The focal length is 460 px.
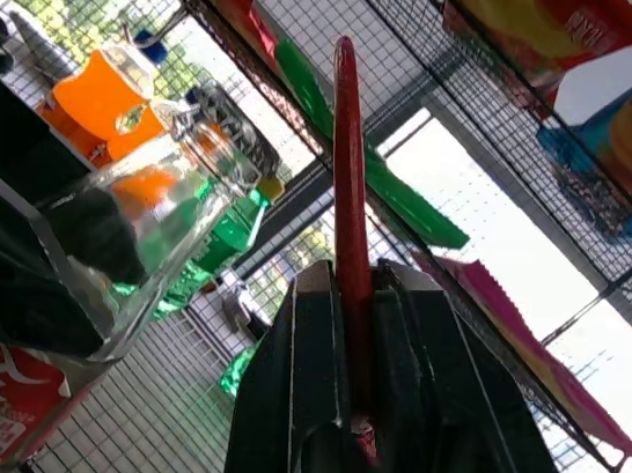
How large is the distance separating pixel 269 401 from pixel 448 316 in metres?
0.030

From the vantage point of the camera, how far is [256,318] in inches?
23.41

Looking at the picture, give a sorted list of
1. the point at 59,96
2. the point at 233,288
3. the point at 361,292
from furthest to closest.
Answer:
the point at 233,288 > the point at 59,96 > the point at 361,292

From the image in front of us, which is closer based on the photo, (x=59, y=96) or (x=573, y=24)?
(x=573, y=24)

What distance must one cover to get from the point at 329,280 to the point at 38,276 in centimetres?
5.5

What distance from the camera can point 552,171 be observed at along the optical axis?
1.326ft

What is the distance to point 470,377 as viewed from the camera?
6.3cm

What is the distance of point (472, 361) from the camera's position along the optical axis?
6.5 cm

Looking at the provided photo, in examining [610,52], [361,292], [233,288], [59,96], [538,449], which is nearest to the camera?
[538,449]

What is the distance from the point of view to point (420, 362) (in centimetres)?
6.6

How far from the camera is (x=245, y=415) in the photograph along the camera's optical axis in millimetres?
61

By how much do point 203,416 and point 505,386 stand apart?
317 millimetres

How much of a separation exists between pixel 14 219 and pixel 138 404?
0.236m

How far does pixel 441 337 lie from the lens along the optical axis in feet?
0.221

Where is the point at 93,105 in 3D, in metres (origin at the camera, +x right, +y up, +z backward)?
(-0.173, 0.102, -0.349)

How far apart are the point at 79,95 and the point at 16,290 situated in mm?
318

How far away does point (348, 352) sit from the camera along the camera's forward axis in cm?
7.6

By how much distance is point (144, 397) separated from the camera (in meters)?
0.291

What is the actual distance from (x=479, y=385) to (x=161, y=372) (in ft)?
1.024

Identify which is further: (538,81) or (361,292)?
(538,81)

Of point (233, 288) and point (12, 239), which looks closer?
point (12, 239)

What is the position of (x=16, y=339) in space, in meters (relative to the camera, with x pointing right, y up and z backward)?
(-0.059, -0.020, -0.089)

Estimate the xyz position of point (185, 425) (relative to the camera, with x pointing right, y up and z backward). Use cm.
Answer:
(-8.9, -12.9, -31.0)
